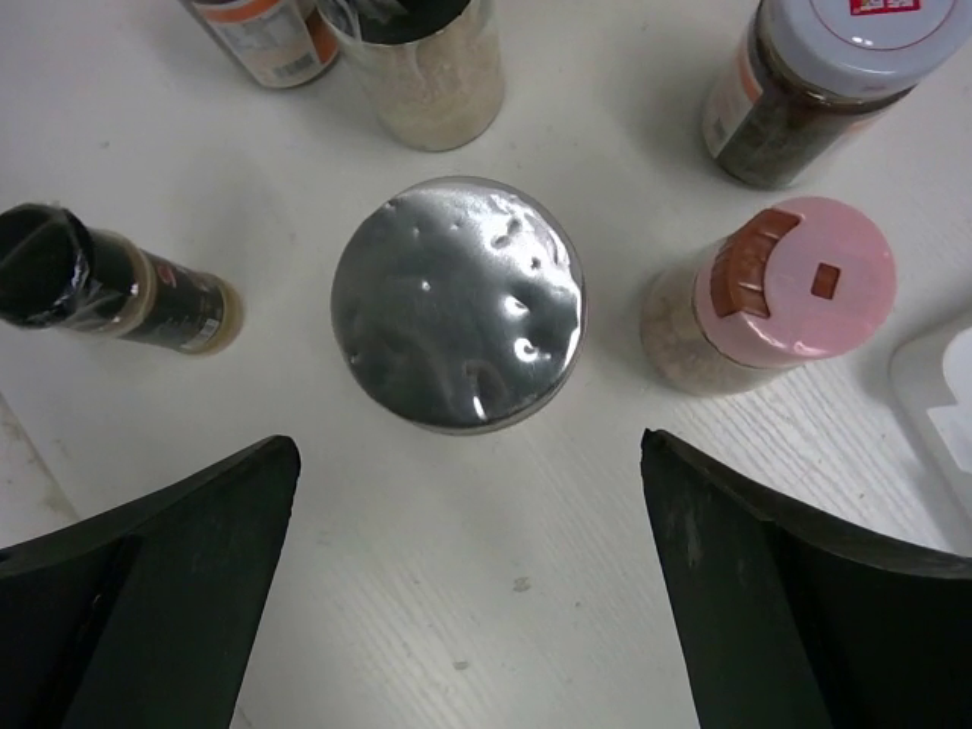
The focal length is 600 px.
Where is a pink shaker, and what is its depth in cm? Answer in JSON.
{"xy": [798, 287], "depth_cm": 16.7}
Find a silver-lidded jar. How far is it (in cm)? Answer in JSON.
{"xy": [460, 302], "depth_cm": 13.0}
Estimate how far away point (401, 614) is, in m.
0.274
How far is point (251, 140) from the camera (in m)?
0.296
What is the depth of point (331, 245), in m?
0.289
